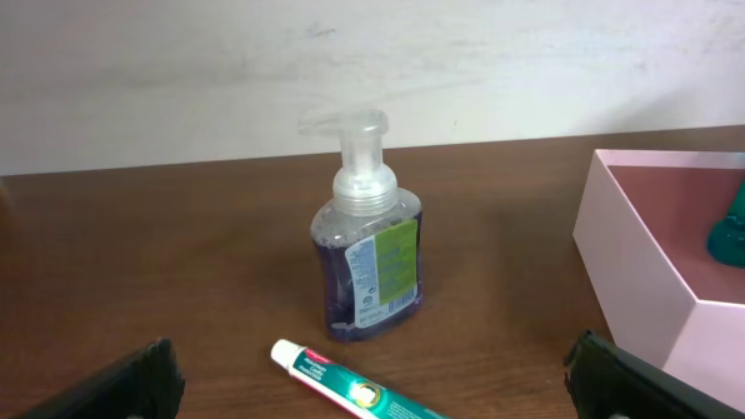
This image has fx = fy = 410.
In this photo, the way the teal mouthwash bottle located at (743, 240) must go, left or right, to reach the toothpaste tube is left.
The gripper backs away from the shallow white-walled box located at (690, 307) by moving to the left.
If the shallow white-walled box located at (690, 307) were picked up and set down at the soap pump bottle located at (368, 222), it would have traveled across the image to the left.
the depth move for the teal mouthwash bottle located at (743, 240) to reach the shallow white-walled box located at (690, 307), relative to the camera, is closer
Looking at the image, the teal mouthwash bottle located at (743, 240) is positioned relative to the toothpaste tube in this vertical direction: up.
